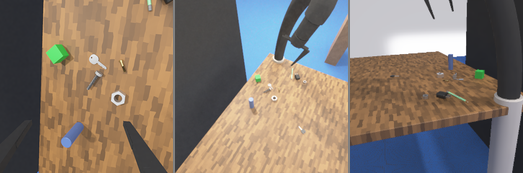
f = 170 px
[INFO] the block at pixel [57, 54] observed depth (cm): 41.6
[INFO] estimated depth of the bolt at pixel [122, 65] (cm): 39.7
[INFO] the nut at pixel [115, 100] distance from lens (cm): 42.0
